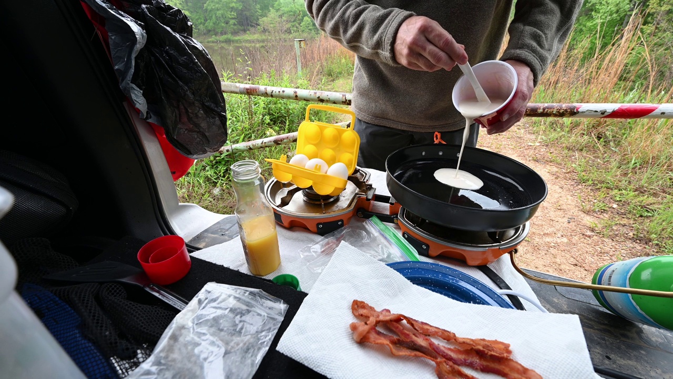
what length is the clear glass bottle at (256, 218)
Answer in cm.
In the real world, the longest dimension of the clear glass bottle at (256, 218) is about 17.4 cm.
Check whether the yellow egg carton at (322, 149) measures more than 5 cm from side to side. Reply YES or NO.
YES.
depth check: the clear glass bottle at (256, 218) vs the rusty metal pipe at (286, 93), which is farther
Between the clear glass bottle at (256, 218) and the rusty metal pipe at (286, 93), the greater distance from the camera belongs to the rusty metal pipe.
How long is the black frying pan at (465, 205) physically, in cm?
Measured end to end, the black frying pan at (465, 205) is approximately 27.9 cm.
